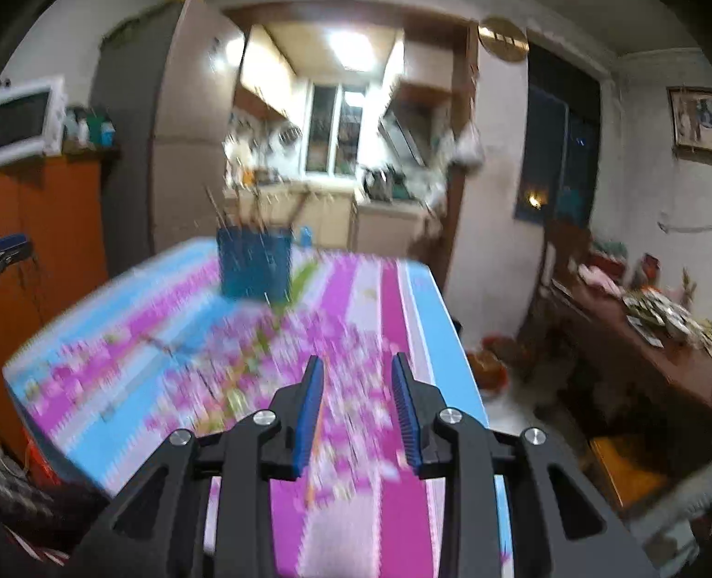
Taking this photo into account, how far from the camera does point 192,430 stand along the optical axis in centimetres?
23.8

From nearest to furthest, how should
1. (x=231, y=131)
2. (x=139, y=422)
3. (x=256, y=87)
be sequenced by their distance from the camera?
(x=139, y=422) → (x=256, y=87) → (x=231, y=131)

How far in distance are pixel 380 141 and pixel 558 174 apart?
2.384 meters

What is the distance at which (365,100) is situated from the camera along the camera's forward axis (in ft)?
10.320

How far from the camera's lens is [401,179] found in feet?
7.390

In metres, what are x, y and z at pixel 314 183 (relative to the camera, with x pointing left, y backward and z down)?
(0.513, -3.309, -1.310)

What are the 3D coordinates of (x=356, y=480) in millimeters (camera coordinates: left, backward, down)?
(-1, -221, 178)

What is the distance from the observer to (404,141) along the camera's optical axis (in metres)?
2.377

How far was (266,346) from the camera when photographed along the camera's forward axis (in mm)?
399

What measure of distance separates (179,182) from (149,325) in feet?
2.829

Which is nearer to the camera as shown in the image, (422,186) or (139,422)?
(139,422)

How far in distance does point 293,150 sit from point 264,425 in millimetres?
3799

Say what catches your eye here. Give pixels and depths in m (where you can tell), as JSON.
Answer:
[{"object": "blue utensil holder", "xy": [255, 267], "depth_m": 0.482}, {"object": "flowered tablecloth", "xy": [126, 341], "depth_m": 0.338}, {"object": "dark side table", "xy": [640, 345]}]

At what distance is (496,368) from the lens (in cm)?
128.9

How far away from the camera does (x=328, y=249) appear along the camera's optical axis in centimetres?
340.7

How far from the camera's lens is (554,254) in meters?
1.553

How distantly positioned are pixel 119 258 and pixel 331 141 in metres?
3.163

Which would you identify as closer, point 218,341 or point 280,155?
point 218,341
